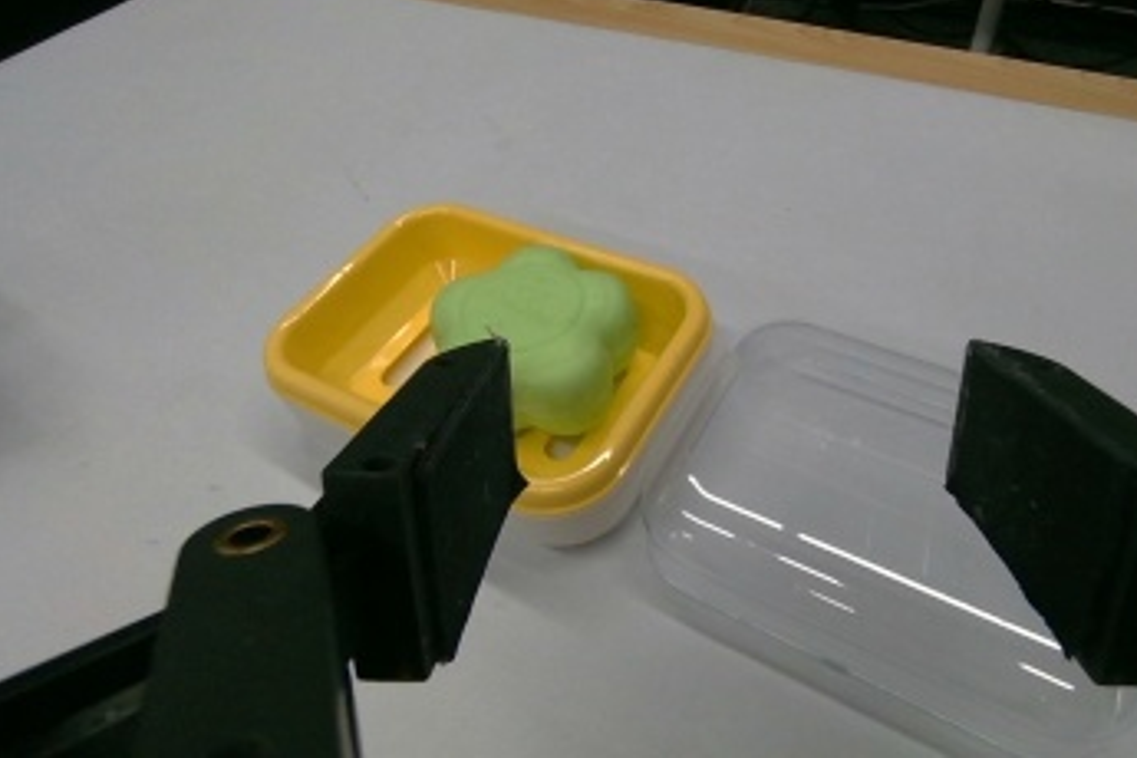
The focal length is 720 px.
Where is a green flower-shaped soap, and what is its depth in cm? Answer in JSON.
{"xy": [552, 304], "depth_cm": 21.5}
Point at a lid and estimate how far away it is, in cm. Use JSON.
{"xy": [838, 568], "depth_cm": 20.3}
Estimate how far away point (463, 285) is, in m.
0.223
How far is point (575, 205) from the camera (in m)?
0.318
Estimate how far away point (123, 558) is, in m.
0.223
